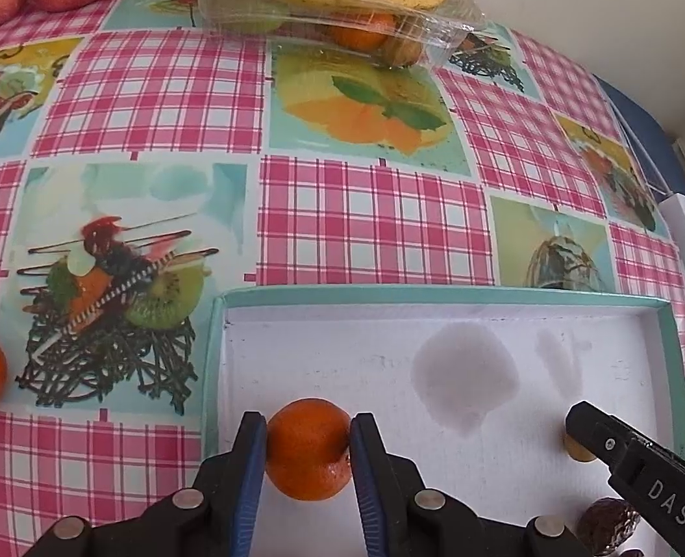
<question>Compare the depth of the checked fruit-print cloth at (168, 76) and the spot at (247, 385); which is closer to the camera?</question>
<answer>The spot at (247, 385) is the nearer one.</answer>
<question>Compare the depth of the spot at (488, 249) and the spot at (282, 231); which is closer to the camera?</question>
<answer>The spot at (282, 231) is the nearer one.</answer>
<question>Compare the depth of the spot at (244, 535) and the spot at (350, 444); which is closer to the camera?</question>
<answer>The spot at (244, 535) is the nearer one.</answer>
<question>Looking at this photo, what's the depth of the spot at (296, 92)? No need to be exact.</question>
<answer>The depth is 8 inches.</answer>
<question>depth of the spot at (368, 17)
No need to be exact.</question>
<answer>The camera is 8 inches from the spot at (368, 17).</answer>
